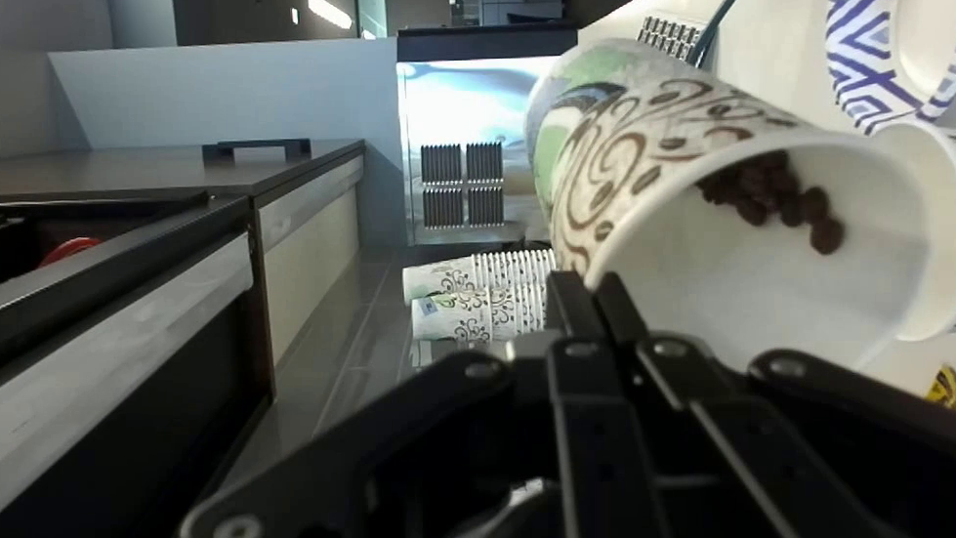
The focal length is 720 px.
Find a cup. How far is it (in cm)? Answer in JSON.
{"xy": [729, 283], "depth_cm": 20.8}
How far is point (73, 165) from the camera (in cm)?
171.1
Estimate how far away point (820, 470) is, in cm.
9.0
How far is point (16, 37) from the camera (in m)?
2.698
